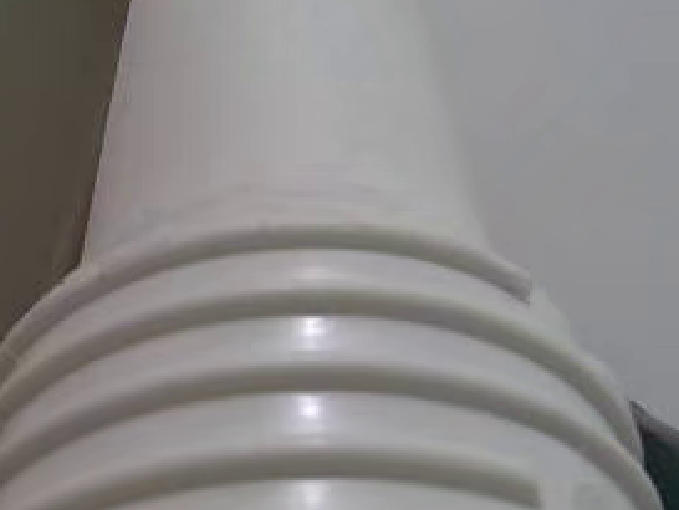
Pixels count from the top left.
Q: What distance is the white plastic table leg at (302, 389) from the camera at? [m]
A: 0.056 metres.
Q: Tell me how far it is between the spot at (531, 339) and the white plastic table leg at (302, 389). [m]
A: 0.016 metres.
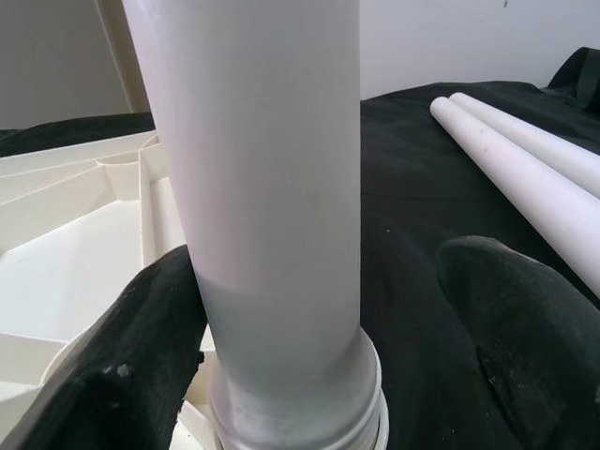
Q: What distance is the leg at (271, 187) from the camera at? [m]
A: 0.064 metres.
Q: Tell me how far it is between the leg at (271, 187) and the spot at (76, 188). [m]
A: 0.273 metres.
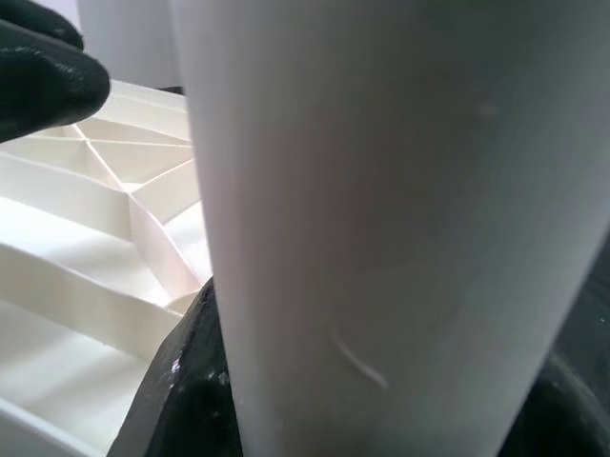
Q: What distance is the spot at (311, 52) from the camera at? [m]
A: 0.044 metres.
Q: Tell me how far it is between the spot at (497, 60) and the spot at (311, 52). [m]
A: 0.020 metres.
